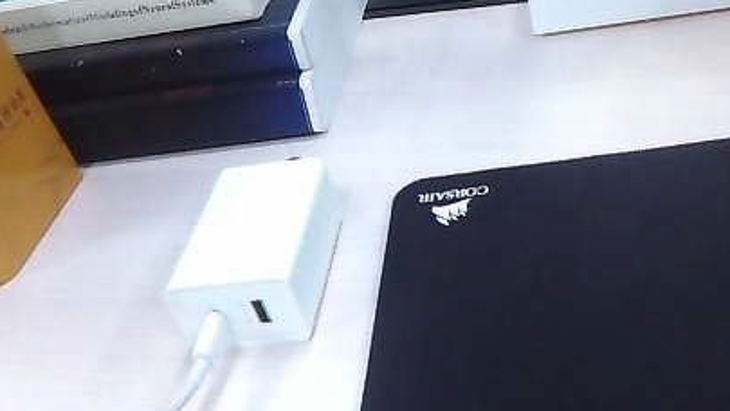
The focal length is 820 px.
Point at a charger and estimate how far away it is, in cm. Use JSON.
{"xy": [260, 249], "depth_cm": 28.7}
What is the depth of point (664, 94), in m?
0.371
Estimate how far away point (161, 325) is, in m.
0.308
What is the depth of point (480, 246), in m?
0.308
